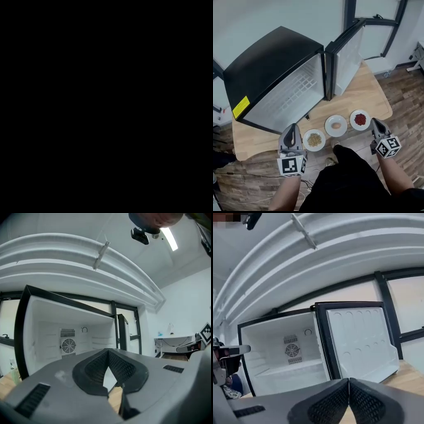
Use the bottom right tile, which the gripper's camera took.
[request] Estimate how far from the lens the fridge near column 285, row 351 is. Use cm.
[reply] 60.8 cm.
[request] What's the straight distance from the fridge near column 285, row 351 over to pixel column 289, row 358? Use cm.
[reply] 5.0 cm.
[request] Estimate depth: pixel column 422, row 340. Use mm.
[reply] 659 mm.
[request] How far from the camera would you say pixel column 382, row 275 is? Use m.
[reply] 0.960 m.
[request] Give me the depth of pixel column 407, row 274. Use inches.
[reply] 32.2 in.
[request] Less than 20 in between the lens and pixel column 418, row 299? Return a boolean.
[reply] False
